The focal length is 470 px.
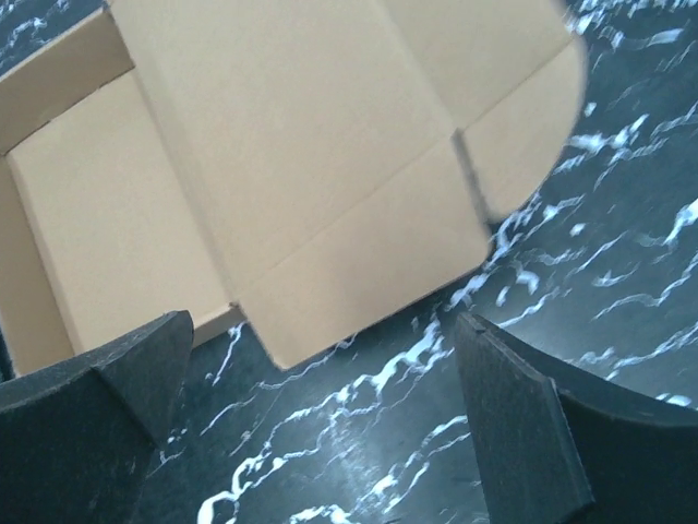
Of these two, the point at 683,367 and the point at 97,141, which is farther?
the point at 97,141

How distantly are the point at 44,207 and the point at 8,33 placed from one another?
0.877 feet

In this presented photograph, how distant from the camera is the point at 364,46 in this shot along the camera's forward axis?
226mm

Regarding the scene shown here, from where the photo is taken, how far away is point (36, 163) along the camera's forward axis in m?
0.445

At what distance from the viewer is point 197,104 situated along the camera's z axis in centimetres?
30.7

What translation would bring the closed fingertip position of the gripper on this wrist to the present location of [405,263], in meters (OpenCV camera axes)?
(0.037, -0.018, 0.085)

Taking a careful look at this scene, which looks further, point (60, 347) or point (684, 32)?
point (60, 347)

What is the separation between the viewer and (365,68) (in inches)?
8.98

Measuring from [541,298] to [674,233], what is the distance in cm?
9.3

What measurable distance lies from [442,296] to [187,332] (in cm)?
22.3

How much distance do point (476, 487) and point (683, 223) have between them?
0.218 metres

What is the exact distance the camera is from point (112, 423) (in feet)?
0.321

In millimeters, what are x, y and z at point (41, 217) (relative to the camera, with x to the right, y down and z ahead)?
(-286, -41, 435)

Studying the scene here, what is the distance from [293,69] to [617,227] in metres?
0.233

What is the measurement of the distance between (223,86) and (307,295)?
5.46 inches

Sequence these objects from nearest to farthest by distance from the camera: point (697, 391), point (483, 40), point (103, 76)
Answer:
point (483, 40) < point (697, 391) < point (103, 76)

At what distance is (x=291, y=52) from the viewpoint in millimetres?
254

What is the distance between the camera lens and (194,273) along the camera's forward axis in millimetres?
385

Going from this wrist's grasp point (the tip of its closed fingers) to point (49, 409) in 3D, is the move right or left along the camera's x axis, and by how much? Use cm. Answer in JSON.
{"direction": "left", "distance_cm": 4.0}

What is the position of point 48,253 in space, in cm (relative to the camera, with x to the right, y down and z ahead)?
(-27.5, -0.7, 42.7)

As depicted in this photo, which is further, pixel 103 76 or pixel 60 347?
pixel 103 76

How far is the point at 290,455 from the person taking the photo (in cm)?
34.1

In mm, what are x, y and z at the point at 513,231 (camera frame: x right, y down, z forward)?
(116, -21, 335)

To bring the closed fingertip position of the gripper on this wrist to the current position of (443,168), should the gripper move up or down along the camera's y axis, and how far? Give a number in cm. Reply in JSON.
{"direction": "up", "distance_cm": 6.1}

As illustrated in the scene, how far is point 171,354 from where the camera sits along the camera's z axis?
133 mm

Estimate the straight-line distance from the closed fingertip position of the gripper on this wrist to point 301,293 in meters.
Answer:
0.123

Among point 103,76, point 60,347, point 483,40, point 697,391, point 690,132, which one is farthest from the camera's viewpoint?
point 103,76
